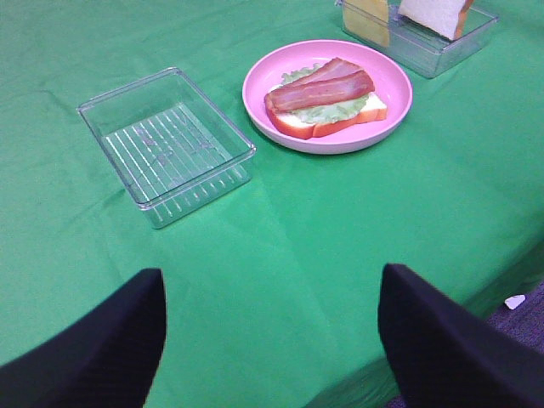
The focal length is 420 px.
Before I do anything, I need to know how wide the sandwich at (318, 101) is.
~13.8 centimeters
